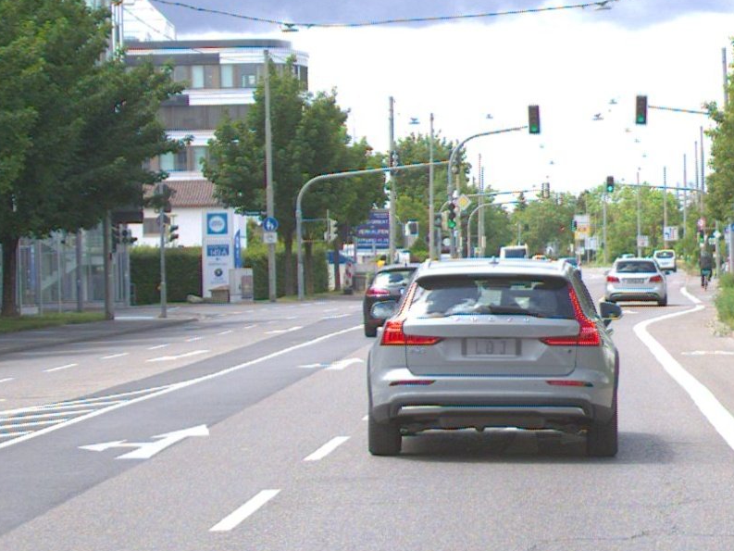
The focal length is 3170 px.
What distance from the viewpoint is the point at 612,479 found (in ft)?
66.9

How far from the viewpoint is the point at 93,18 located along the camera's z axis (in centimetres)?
7856

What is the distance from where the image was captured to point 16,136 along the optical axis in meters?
74.7

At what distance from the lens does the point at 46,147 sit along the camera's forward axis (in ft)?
244

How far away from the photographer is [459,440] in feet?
80.4

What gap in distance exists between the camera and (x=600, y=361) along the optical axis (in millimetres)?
22270

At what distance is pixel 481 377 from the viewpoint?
72.8ft
